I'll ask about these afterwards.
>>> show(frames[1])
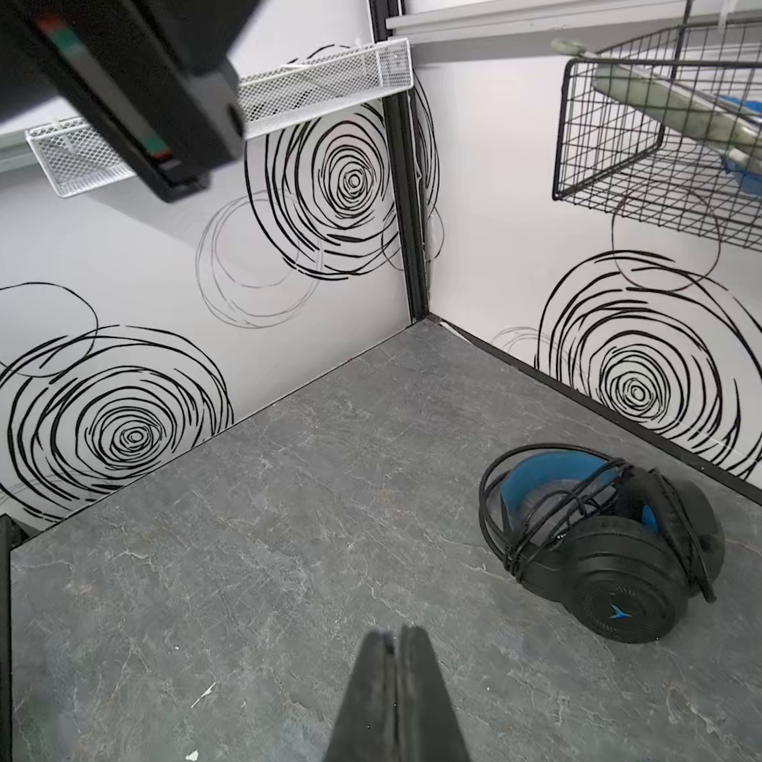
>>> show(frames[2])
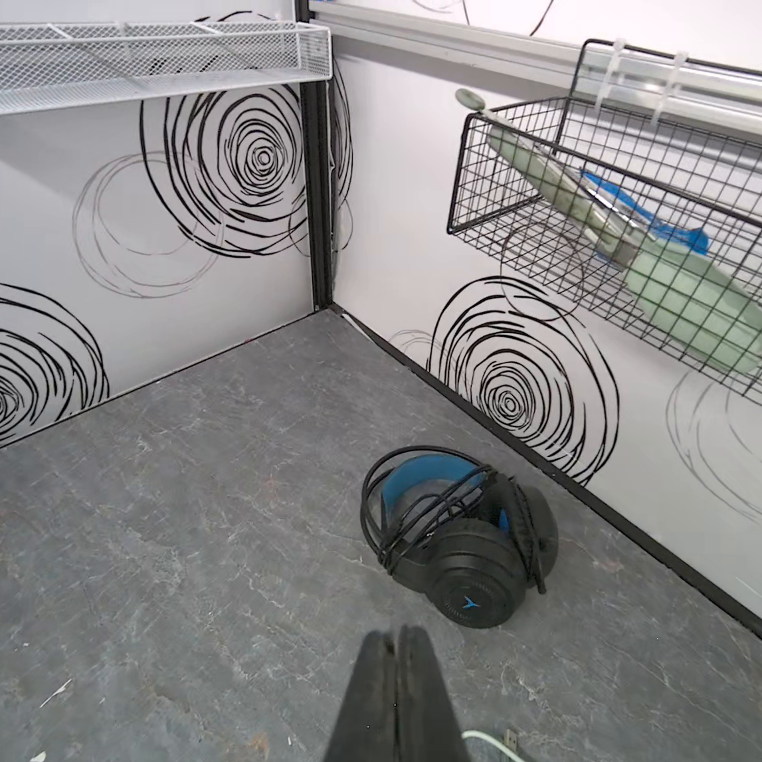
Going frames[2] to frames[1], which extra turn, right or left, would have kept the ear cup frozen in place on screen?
right
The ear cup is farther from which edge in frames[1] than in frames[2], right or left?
left
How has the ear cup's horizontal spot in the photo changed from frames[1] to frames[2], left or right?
left
